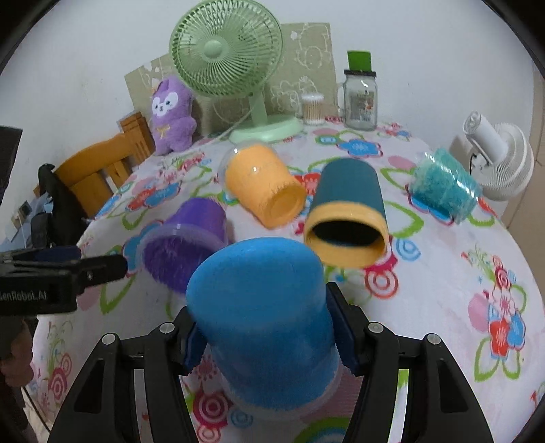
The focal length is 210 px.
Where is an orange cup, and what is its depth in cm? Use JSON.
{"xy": [262, 183], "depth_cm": 18.9}
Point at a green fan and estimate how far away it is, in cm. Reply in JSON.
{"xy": [231, 58], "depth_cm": 24.9}
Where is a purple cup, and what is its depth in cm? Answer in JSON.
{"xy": [190, 238], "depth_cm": 12.9}
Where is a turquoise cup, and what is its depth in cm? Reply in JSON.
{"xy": [443, 188], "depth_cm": 16.6}
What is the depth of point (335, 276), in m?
0.164
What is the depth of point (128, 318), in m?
0.161
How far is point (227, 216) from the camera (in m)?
0.244
